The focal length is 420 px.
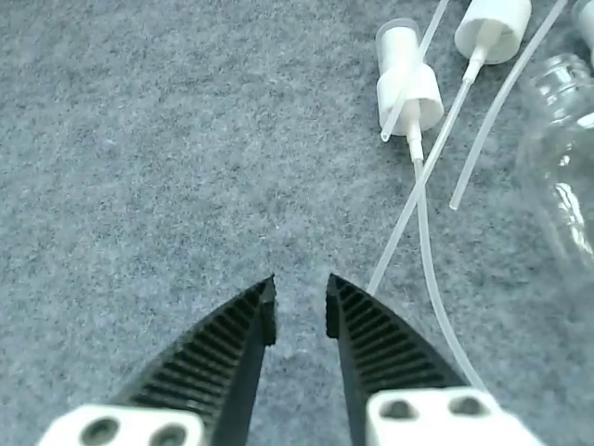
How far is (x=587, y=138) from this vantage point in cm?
14.3

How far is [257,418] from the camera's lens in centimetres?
15.2

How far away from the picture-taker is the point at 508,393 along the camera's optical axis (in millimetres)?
131

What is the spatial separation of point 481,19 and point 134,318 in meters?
0.177

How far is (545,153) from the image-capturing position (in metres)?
0.147

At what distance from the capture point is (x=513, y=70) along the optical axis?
157 mm

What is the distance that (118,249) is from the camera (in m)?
0.192

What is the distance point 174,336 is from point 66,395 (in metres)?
0.056

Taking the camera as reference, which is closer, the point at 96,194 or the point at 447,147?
the point at 447,147

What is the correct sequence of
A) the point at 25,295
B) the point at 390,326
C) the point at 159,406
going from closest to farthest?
the point at 159,406 → the point at 390,326 → the point at 25,295

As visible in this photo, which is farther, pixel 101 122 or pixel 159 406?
pixel 101 122

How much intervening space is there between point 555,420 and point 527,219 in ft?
0.206

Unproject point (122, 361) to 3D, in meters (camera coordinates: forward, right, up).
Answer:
(0.176, -0.074, -0.058)

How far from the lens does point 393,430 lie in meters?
0.072

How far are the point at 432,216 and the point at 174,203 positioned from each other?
0.111 meters

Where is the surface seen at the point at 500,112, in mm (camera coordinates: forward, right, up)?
(155, 75, 40)

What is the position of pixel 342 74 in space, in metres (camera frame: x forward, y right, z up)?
(0.180, 0.019, 0.063)

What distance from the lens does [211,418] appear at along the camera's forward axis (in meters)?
0.078

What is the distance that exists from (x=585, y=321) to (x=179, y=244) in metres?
0.152

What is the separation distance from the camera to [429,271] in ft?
0.485

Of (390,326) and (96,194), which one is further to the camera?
(96,194)

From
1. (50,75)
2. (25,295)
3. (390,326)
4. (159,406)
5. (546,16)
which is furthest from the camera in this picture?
(50,75)

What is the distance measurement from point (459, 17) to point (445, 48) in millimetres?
15
